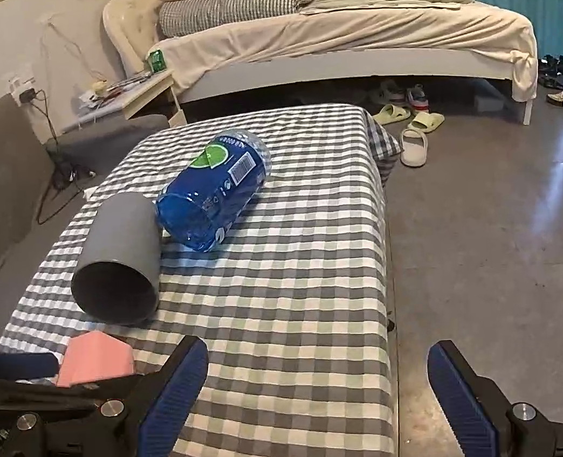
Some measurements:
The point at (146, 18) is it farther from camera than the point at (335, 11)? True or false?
true

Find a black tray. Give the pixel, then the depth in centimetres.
No black tray in view, so I can't say.

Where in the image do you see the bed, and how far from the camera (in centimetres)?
(347, 35), 131.8 cm

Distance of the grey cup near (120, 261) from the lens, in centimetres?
approx. 20.9 cm

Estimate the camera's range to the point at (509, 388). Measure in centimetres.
approx. 53.0 cm

